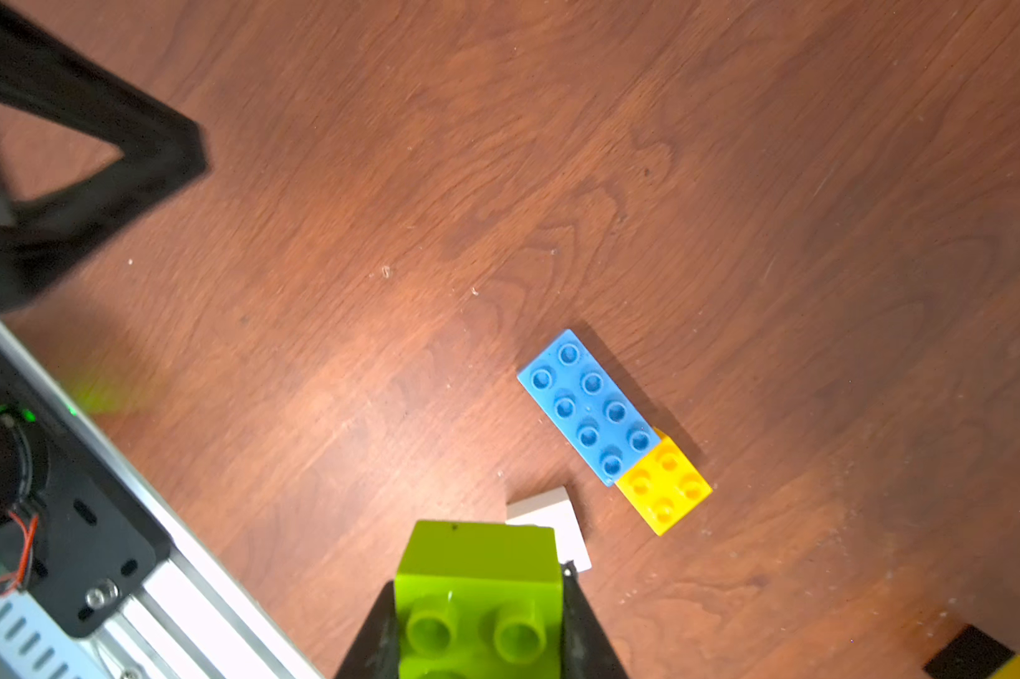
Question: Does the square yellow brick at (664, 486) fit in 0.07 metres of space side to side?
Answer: Yes.

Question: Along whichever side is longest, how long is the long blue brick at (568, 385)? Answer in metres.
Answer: 0.063 metres.

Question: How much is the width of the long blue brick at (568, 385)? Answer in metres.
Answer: 0.031 metres.

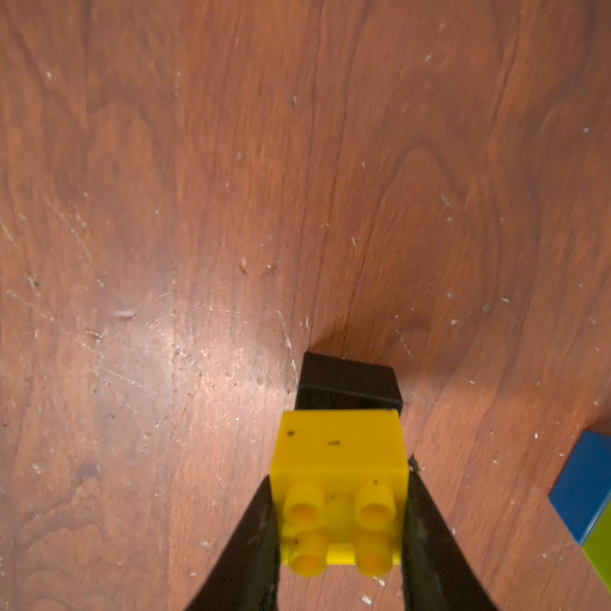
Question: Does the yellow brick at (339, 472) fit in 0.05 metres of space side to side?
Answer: Yes.

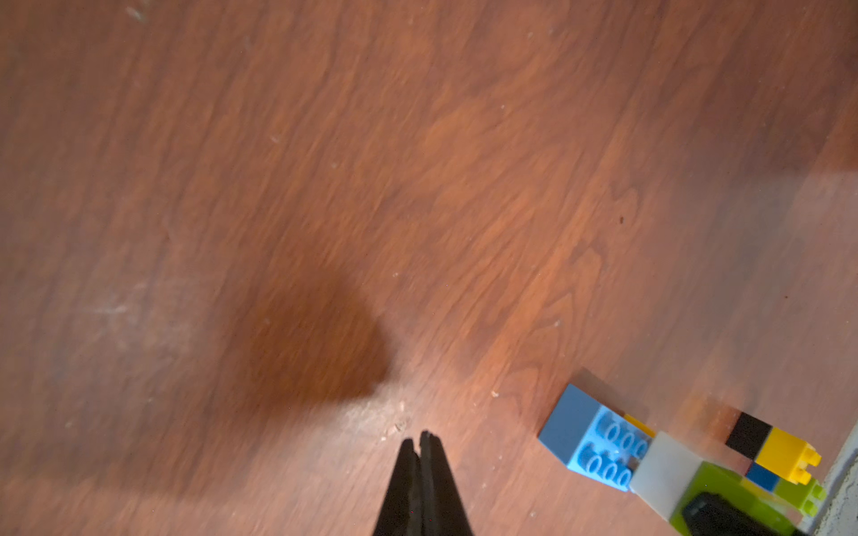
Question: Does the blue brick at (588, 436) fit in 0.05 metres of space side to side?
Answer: Yes.

